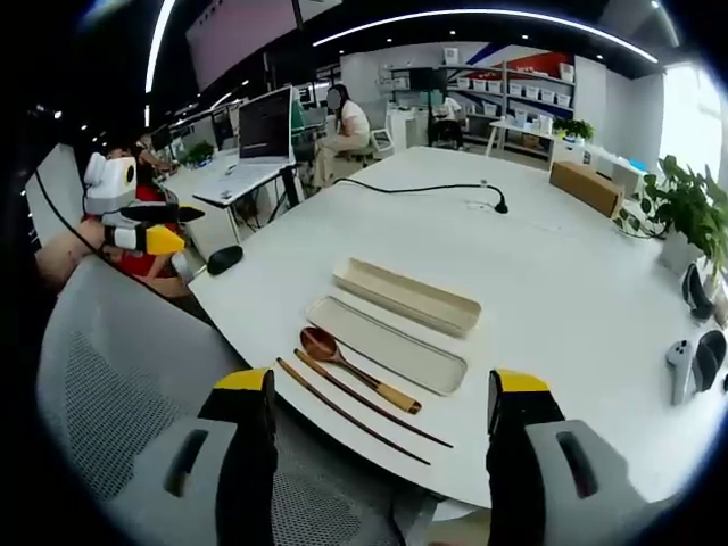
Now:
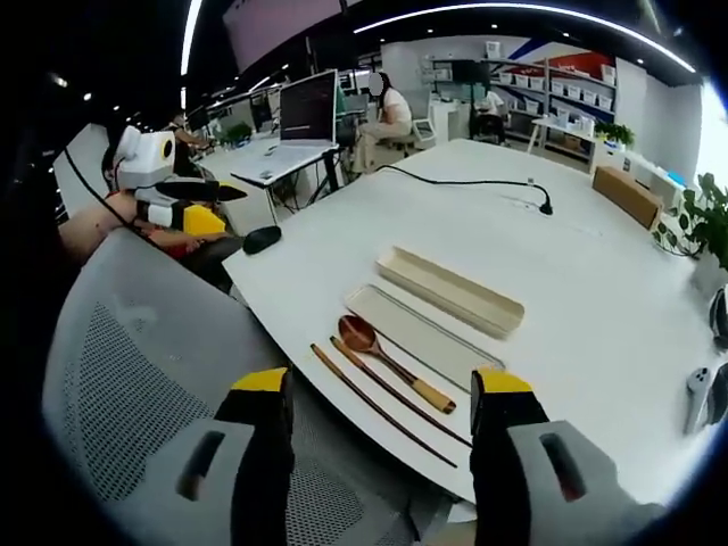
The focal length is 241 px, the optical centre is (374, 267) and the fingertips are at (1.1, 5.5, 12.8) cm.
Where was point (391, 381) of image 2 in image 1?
[355, 387]
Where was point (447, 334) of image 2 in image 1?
[407, 338]
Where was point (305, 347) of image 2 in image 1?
[271, 361]
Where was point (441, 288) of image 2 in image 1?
[398, 294]
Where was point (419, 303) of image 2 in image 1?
[376, 310]
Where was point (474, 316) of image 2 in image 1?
[432, 318]
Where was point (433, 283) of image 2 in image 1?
[390, 290]
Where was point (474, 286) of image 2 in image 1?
[431, 289]
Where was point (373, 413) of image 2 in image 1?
[341, 418]
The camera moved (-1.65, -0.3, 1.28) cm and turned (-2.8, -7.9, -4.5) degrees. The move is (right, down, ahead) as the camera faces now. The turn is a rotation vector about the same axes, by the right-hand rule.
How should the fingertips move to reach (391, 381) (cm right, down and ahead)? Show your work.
Same point in image 1: (355, 387)
Lens distortion: too large to triangulate
Estimated depth ≈ 26.3 cm
Right of the camera ≈ 2.0 cm
Down from the camera ≈ 13.5 cm
From the fingertips = (right, down, depth) − fingertips = (2.0, 13.5, 26.3) − (1.1, 5.5, 12.8) = (0.9, 8.0, 13.5) cm
Between the fingers? no
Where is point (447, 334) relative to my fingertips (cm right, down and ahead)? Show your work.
Same point in image 1: (407, 338)
Lens distortion: too large to triangulate
Estimated depth ≈ 29.9 cm
Right of the camera ≈ 9.6 cm
Down from the camera ≈ 8.8 cm
From the fingertips = (right, down, depth) − fingertips = (9.6, 8.8, 29.9) − (1.1, 5.5, 12.8) = (8.5, 3.3, 17.1) cm
Between the fingers? no
